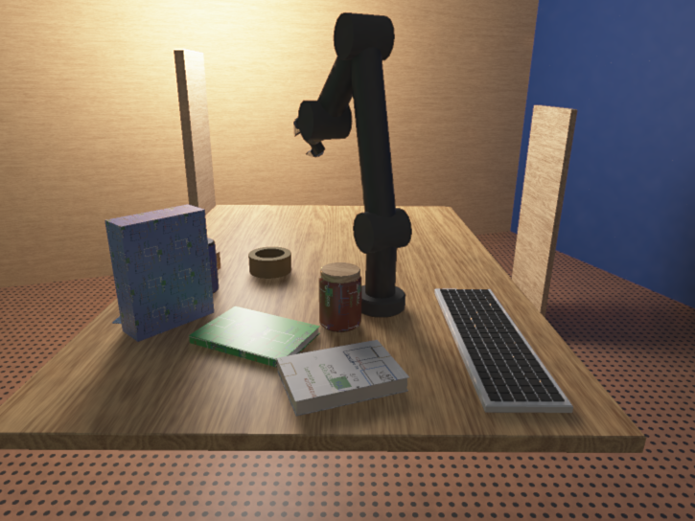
[request] Tell me whether the box at (x=160, y=269) is closer to the camera than the point at (x=303, y=236). (Y/N)
[reply] Y
[request] What is the depth value of the jar at (x=340, y=297)?
[reply] 92.1cm
[request] I want the one farther from the camera, the keyboard at (x=498, y=355) or the point at (x=332, y=230).
[reply] The point at (x=332, y=230)
[request] Tell me the distance between the point at (x=156, y=300) and the jar at (x=340, y=297).
[reply] 34.9cm
[request] i need the depth for the book at (x=339, y=376)
[reply] 76.4cm
[request] What depth would a depth sensor at the camera report for the point at (x=156, y=300)?
[reply] 91.9cm
[request] Compute the depth of the point at (x=194, y=185) in camera coordinates.
[reply] 272.1cm
